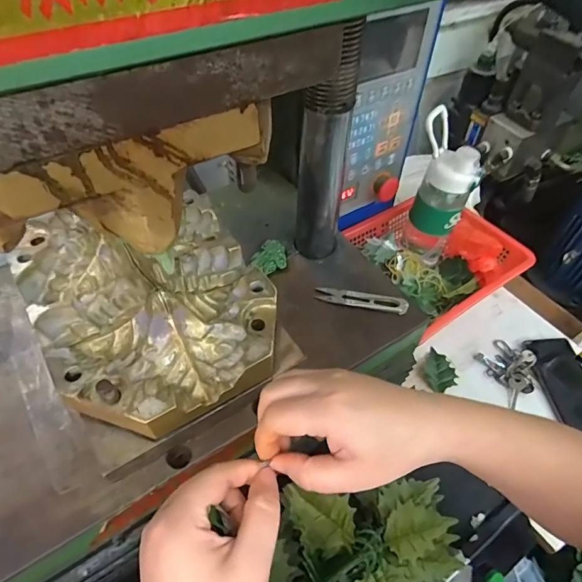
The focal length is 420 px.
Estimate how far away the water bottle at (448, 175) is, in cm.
66.4
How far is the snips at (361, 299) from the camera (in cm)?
46.9
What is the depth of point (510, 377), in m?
0.60
